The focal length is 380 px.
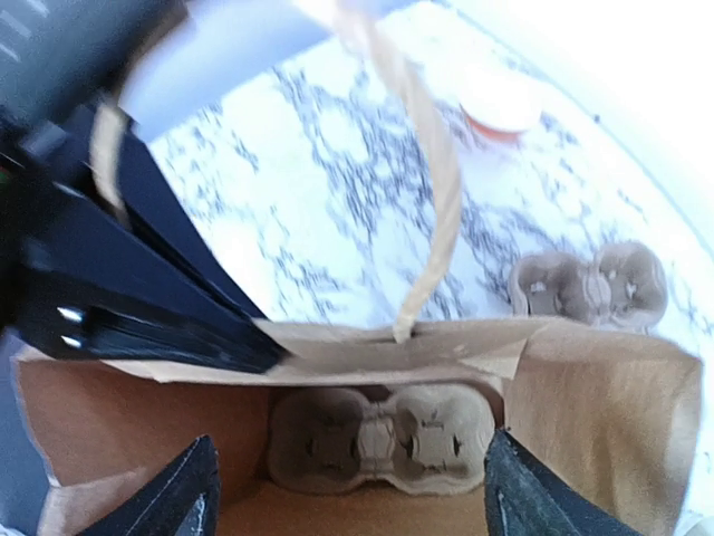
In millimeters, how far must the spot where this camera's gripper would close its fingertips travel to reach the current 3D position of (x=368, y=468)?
298

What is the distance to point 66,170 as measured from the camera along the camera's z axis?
7.2 centimetres

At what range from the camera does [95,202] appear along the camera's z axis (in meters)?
0.08

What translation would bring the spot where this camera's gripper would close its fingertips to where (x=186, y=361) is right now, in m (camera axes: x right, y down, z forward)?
(-0.052, -0.022, 0.018)

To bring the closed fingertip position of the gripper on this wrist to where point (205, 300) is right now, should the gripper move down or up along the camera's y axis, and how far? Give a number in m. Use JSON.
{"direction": "up", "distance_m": 0.042}

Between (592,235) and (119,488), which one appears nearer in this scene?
(119,488)

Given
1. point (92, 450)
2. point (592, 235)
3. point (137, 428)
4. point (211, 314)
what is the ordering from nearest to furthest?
point (211, 314), point (92, 450), point (137, 428), point (592, 235)

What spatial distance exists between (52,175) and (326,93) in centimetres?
55.1

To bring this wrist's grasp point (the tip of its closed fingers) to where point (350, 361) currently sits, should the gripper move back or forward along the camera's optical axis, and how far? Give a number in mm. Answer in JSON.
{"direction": "forward", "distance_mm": 22}

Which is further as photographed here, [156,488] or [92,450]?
[92,450]

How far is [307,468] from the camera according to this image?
0.35 metres

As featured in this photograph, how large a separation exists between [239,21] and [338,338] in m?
0.62

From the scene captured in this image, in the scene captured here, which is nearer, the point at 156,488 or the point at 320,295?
the point at 156,488

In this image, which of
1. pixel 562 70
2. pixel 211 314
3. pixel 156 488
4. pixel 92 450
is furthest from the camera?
pixel 562 70

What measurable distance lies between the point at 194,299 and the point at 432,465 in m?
0.34

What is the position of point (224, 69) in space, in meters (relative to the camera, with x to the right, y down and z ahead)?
(-0.213, -0.337, 0.586)

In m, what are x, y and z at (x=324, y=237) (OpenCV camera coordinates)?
(-0.029, -0.034, 0.471)

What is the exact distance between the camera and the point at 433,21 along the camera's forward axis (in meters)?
0.61

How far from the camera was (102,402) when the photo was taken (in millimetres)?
155

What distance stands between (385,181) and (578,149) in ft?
0.98

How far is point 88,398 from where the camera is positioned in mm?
148

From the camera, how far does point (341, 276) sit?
0.45 meters

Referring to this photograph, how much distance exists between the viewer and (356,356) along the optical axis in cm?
11.4

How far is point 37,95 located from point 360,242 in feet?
1.42

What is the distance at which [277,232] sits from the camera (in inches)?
18.91

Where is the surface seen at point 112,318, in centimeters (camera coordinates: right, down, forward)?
(-7.4, 1.7, 10.5)

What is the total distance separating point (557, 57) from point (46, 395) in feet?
2.45
